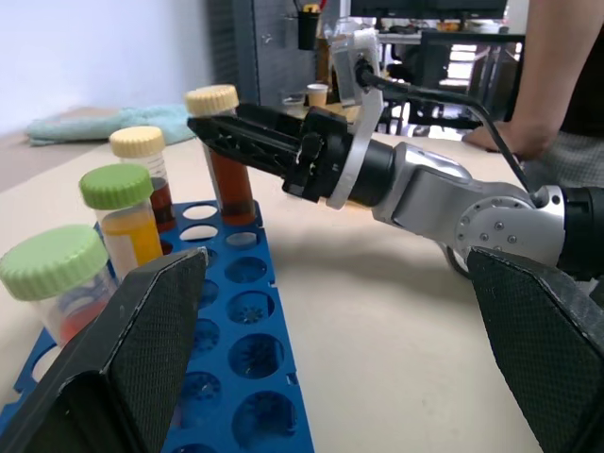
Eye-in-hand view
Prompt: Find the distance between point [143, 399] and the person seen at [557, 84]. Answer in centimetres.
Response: Approximately 61.6 cm.

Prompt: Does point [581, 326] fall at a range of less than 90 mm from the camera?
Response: Yes.

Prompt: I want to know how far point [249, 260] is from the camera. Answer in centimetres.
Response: Somewhere near 26.6 cm.

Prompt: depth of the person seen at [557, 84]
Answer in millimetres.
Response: 494 mm.

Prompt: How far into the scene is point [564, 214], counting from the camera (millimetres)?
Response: It's about 235 mm away.

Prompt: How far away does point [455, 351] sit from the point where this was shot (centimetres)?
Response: The camera is 23.8 cm from point [455, 351].

